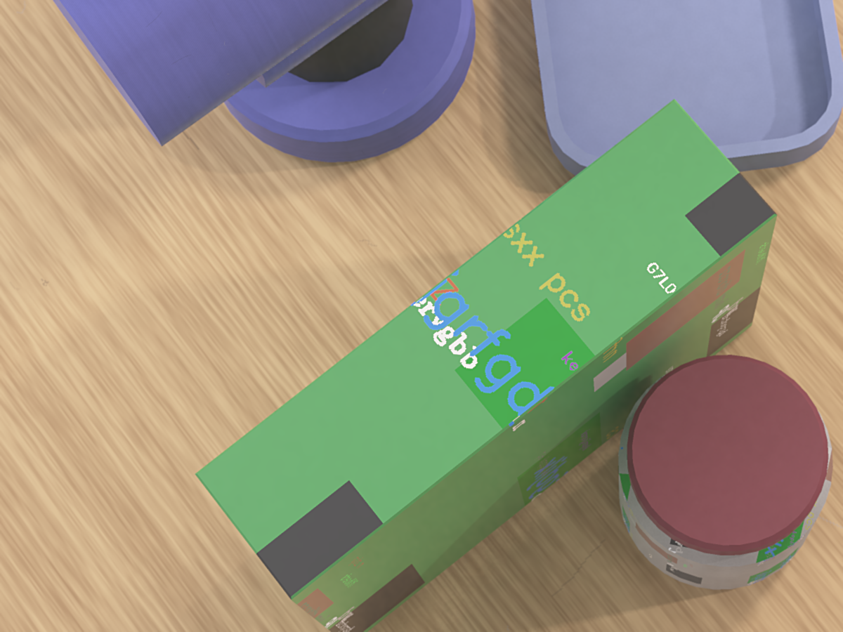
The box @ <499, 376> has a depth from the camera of 30 in.
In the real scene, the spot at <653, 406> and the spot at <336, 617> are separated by 6 in, point to point.
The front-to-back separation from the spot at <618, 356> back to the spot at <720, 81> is 6 in.
